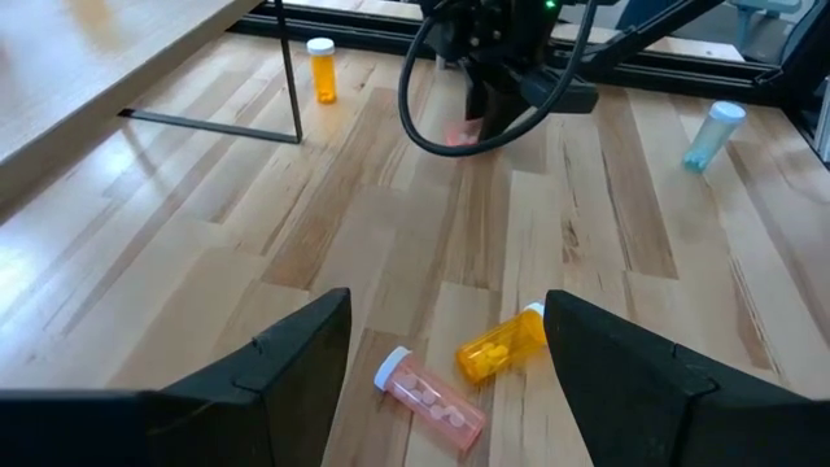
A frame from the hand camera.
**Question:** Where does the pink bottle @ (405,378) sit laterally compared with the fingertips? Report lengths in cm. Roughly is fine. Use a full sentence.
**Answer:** Measured left/right from the fingertips, the pink bottle @ (405,378) sits 2 cm to the left.

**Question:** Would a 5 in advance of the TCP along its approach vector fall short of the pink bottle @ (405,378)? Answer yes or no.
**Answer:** no

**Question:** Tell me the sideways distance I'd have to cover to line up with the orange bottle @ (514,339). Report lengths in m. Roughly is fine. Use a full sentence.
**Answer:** For the fingers to line up with the orange bottle @ (514,339), the hand should shift 0.05 m to the right.

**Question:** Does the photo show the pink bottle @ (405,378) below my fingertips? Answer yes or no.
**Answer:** Yes.

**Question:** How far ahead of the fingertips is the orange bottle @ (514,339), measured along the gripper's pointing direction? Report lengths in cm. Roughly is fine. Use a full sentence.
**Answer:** The remaining forward travel before the fingers are even with the orange bottle @ (514,339) is 13 cm.

